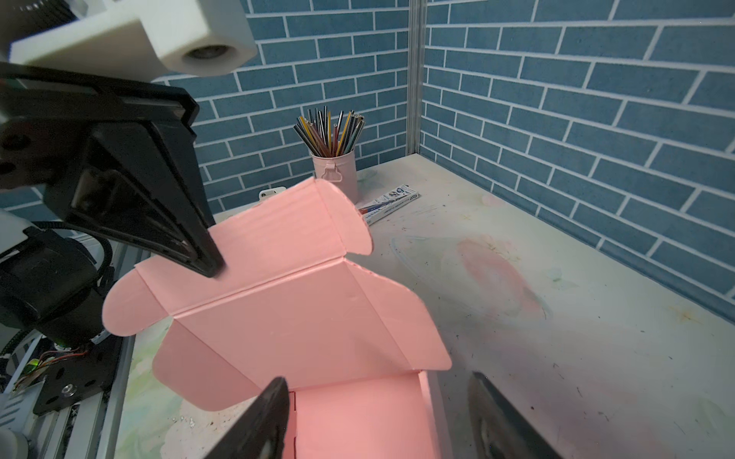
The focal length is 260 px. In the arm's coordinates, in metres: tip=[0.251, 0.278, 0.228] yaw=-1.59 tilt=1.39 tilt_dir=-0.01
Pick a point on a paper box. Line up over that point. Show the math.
Paper box: pixel (297, 316)
Going straight down, the gripper lands: below the image
Error right in the image ≈ -0.046 m
Error up in the image ≈ 0.055 m
Image right, in the arm's axes = (cos(yaw), sin(yaw)) = (cos(-1.59), sin(-1.59)) = (-0.019, -1.000)
Image up, in the arm's axes = (-sin(yaw), cos(yaw)) = (1.000, -0.019)
Move = error right * image right + error up * image up = -0.046 * (-0.019, -1.000) + 0.055 * (1.000, -0.019) = (0.056, 0.045) m
New position = tip + move = (0.251, 0.278) + (0.056, 0.045) = (0.307, 0.323) m
Length of the move = sqrt(0.056^2 + 0.045^2) = 0.072 m
Lined up to begin with (within 0.02 m)? 0.072 >= 0.02, so no
